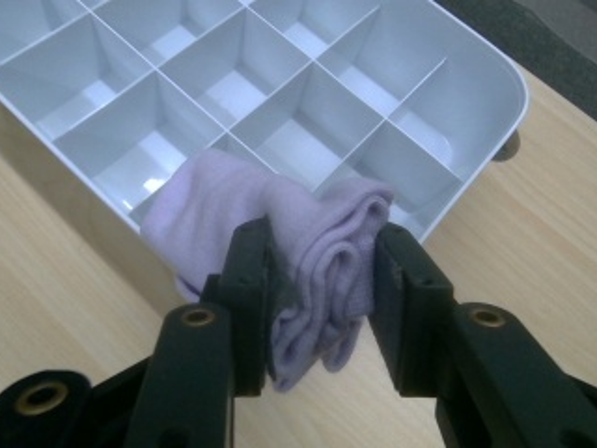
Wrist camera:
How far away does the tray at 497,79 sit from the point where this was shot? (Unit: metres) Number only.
0.270
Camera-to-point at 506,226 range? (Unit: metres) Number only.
0.312
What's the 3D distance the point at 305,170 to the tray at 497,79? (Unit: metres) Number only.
0.140
